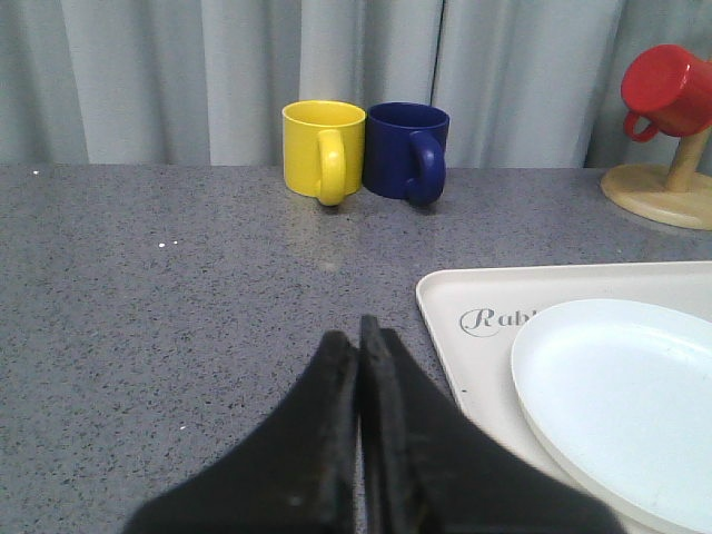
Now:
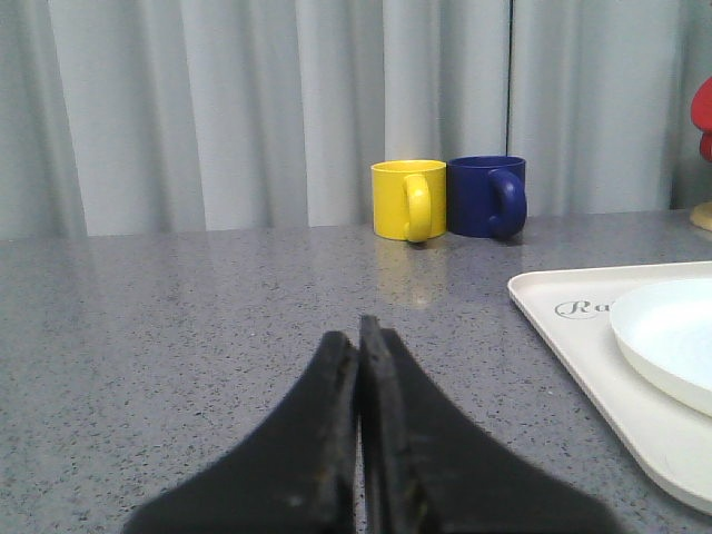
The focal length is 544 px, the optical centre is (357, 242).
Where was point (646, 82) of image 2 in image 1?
[584, 35]
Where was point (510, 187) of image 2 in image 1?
[430, 154]
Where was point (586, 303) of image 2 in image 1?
[491, 312]
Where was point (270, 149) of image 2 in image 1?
[164, 71]
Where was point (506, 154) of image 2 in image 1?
[431, 101]
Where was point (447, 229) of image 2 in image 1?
[362, 185]
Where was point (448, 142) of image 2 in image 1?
[370, 81]
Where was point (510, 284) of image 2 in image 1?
[419, 285]
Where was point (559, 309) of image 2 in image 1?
[463, 321]
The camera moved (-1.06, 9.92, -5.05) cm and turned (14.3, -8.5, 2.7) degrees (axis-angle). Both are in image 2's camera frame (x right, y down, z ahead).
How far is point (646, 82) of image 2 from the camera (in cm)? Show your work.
Same point in image 1: (584, 35)
Lens distortion: small
With the camera's turn undone = (584, 35) rotated by (-14.3, 8.5, -2.7) degrees = (660, 158)
Parallax in y = 158 - 82 = 76 px
Pixels from centre = 158 - 242 = -84 px
Depth = (focal length × move down - pixels from centre × move ahead) / parallax = (544 × 9.92 - (-84) × (-5.05)) / 76 = (5396.48 - 424.2) / 76 = 4972.28 / 76 = 65.4 cm
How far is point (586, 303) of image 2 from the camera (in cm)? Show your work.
Same point in image 1: (491, 312)
Lens distortion: small
With the camera's turn undone = (491, 312) rotated by (-14.3, 8.5, -2.7) degrees = (601, 456)
Parallax in y = 456 - 303 = 153 px
Pixels from centre = 456 - 242 = 214 px
Depth = (focal length × move down - pixels from centre × move ahead) / parallax = (544 × 9.92 - 214 × (-5.05)) / 153 = (5396.48 - (-1080.7)) / 153 = 6477.18 / 153 = 42.3 cm
